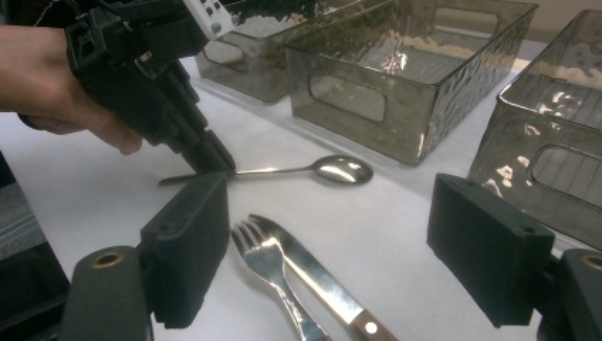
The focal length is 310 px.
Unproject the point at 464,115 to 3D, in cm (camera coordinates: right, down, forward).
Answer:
(16.9, -5.7, 31.3)

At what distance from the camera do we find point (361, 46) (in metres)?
0.40

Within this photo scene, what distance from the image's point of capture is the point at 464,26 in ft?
1.38

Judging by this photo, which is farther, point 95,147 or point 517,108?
point 95,147

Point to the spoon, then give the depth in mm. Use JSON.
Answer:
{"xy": [313, 171], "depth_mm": 273}

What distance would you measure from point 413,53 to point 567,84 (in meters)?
0.19

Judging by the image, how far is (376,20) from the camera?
1.321 feet

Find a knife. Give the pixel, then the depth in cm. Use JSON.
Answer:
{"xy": [334, 291], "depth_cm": 18.4}

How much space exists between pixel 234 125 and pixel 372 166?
6.14 inches

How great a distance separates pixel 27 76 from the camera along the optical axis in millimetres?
183

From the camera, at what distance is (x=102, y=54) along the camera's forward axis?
171mm

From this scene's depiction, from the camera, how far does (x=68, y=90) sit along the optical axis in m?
0.19

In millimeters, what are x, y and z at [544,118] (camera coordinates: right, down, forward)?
(140, -30, 175)

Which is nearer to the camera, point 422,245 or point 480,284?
point 480,284

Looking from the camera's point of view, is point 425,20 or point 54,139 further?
point 425,20

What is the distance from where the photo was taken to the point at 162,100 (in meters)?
0.20

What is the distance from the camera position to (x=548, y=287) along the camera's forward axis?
6.8cm

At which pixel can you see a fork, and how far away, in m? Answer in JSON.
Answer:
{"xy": [274, 274], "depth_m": 0.186}

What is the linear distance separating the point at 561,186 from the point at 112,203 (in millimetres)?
356

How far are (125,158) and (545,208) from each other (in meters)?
0.35
